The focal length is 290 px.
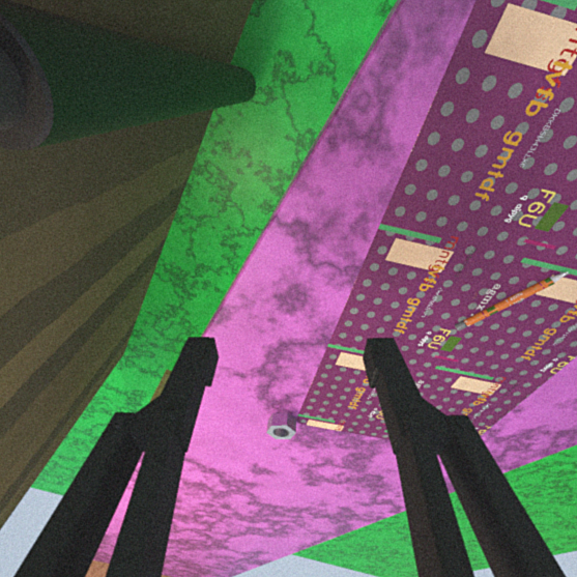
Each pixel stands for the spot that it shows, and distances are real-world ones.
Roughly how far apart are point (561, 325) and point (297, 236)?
0.29 meters

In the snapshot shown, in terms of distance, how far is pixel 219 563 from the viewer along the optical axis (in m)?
0.98

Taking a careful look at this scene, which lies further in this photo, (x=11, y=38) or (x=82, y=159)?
(x=82, y=159)

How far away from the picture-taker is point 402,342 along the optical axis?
0.33 m

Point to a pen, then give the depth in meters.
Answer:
(509, 301), 0.280 meters

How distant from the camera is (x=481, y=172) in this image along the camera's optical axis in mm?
221

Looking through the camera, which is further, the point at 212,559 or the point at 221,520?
the point at 212,559

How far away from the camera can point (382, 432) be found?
0.44 m

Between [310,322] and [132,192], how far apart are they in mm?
576

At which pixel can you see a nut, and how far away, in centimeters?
[281,422], 41.5 centimeters

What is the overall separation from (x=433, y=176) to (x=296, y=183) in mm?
108

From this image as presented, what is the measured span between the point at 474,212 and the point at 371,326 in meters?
0.15

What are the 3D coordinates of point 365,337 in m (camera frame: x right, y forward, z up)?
(0.088, 0.328, -0.056)

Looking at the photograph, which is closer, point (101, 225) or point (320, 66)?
point (101, 225)

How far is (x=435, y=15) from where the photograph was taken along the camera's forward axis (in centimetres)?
17.3

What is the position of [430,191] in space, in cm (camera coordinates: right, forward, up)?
(11.5, 23.1, 7.9)

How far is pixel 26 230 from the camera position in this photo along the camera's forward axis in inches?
15.40

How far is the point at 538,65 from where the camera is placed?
0.18 meters

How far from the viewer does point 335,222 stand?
0.827 feet
